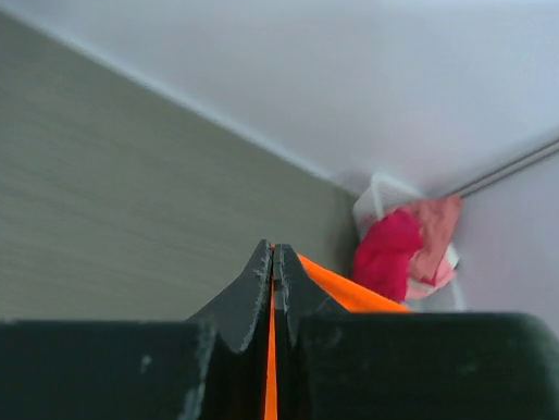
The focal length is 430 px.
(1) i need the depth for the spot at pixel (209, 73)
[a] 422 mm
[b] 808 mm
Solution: b
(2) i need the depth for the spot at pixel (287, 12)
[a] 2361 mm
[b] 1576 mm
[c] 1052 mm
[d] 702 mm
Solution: d
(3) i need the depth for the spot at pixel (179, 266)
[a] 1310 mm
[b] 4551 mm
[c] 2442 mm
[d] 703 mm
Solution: d
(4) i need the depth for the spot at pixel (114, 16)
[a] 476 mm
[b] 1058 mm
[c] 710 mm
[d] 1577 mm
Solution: c
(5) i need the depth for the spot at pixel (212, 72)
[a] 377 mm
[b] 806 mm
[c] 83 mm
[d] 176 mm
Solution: b
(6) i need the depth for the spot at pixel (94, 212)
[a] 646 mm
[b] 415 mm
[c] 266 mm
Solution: a
